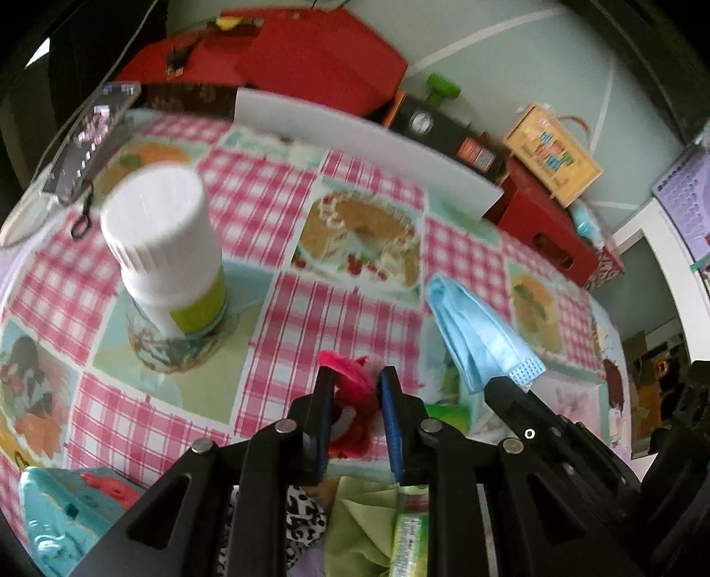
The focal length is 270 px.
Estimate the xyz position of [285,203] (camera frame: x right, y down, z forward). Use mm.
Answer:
(-62, -92, 231)

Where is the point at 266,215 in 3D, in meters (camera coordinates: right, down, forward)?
(-0.076, -0.078, 0.219)

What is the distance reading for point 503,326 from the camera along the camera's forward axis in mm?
132

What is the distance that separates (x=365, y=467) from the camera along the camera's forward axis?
15.9 centimetres

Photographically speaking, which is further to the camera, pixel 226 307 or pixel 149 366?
pixel 226 307

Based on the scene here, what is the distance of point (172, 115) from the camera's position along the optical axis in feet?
0.767

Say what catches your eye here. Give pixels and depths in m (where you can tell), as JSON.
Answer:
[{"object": "checked tablecloth", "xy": [311, 320], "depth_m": 0.195}, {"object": "mask", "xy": [475, 333], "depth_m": 0.139}, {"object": "phone", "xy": [93, 138]}, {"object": "green label", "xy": [199, 310], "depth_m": 0.130}, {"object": "red fuzzy soft toy", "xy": [351, 391], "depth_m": 0.112}]

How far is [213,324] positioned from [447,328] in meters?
0.144

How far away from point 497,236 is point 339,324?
0.871ft

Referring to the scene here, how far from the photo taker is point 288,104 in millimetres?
277

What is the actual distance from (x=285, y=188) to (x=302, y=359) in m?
0.161

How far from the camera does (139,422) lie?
0.399ft

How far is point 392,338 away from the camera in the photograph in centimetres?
20.9

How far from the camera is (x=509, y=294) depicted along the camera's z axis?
0.287 m

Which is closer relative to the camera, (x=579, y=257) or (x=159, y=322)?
(x=159, y=322)

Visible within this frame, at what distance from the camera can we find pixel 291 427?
80 millimetres

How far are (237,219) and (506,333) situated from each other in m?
0.216

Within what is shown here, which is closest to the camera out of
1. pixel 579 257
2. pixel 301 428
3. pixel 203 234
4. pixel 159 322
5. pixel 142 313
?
pixel 301 428
